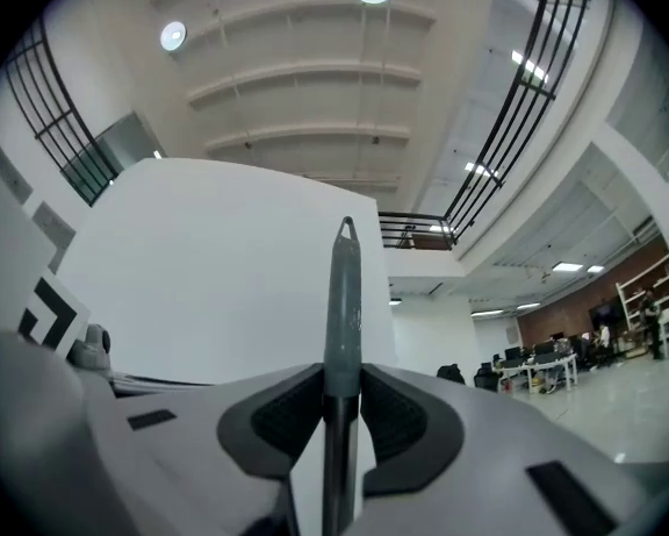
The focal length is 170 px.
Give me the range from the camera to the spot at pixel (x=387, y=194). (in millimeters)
around 5167 mm
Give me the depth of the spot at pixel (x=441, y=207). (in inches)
around 199.2 in
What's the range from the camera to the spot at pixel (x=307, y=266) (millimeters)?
around 675 mm
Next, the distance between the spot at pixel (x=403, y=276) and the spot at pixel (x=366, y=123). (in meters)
around 3.843 m
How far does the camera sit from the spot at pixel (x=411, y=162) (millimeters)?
around 3894 mm
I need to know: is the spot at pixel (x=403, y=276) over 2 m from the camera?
yes
